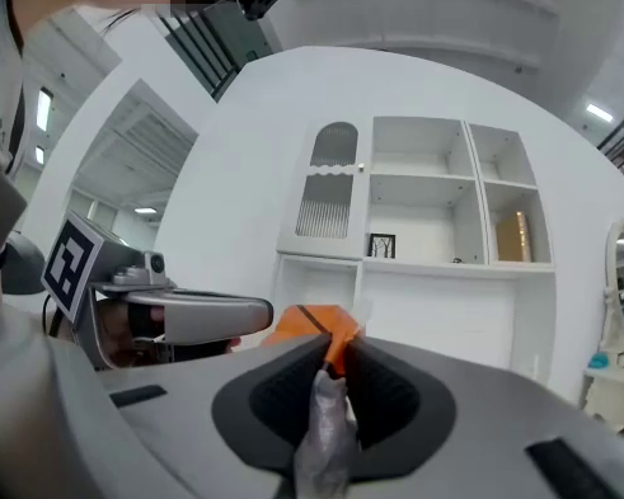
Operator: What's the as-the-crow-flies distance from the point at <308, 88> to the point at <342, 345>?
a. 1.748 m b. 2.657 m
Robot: a
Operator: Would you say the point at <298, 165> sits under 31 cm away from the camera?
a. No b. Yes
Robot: a
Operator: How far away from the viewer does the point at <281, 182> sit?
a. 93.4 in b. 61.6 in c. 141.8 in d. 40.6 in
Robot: d
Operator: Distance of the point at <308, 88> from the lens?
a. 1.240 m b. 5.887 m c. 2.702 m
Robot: a
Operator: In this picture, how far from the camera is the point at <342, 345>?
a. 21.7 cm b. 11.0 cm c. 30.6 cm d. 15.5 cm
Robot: b
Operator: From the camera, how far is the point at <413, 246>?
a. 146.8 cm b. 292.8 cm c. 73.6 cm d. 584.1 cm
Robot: c
